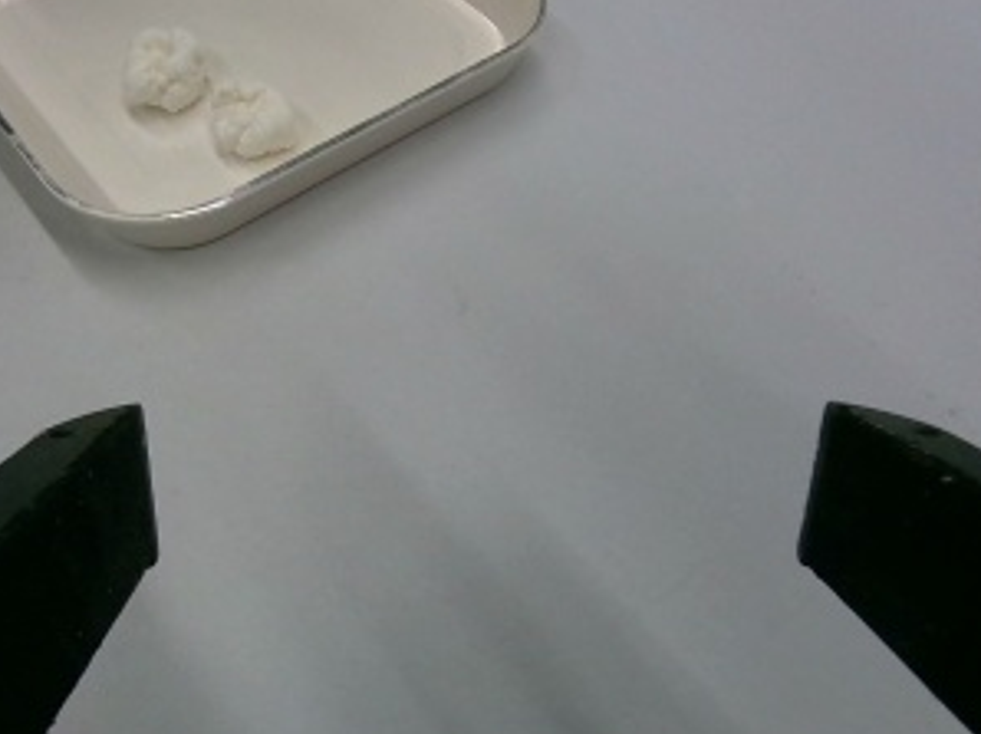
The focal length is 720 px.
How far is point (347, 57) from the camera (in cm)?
21.0
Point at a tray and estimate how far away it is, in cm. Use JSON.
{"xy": [380, 57], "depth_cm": 21.1}
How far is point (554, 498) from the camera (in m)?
0.150
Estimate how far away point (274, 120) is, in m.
0.181
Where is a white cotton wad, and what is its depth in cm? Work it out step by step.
Position in the image: (166, 77)
Edges: (126, 70), (205, 70)
Size in pixels = 205 − 126 = 79 px
Physical size ≈ 2.0 cm
Distance from the camera = focal length × physical size / size in pixels = 720 × 2.0 / 79 = 18.2 cm
